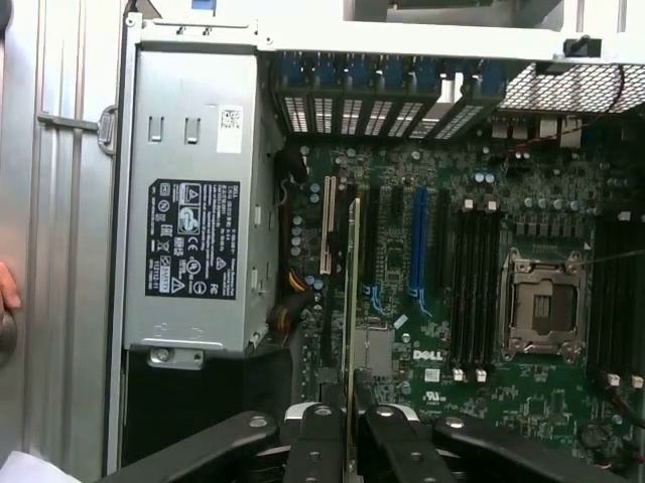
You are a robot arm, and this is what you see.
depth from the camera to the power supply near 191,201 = 21.6 centimeters
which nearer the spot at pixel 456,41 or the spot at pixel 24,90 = The spot at pixel 456,41
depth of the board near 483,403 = 35.8 centimeters
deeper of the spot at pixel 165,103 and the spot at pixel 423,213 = The spot at pixel 423,213
